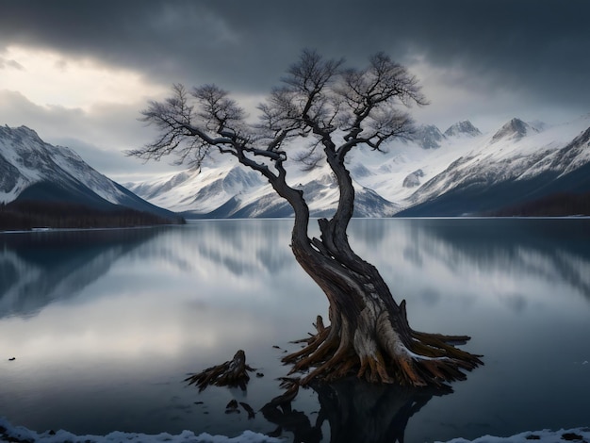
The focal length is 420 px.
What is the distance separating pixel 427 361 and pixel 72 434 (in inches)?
410

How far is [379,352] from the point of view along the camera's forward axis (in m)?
14.0

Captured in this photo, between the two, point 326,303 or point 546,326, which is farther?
point 326,303

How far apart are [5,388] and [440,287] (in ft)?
99.9

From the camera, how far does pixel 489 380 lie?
45.5 ft

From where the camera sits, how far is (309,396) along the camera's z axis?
505 inches

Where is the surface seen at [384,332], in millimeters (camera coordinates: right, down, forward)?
(2975, 3699, 14016)

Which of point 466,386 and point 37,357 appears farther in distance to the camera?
point 37,357

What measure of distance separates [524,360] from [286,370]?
30.0ft

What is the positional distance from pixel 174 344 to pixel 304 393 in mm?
8479

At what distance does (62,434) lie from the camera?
10.2 m

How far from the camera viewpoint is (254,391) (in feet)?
43.6

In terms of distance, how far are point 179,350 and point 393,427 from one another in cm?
1048

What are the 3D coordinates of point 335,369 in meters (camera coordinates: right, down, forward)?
(1.36, 5.00, 14.23)

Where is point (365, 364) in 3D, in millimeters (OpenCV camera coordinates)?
(2321, 4719, 13867)

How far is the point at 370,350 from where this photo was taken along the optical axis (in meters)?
14.0

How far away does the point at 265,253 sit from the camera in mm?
71938

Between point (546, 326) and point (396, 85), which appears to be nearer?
point (396, 85)

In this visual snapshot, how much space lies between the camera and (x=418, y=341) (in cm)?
1531

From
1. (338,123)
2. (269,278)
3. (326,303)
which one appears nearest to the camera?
(338,123)

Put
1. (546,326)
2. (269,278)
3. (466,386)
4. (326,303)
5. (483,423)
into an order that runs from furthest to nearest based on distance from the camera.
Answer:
(269,278), (326,303), (546,326), (466,386), (483,423)

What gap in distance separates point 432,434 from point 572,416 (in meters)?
3.99

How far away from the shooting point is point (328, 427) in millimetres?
11039
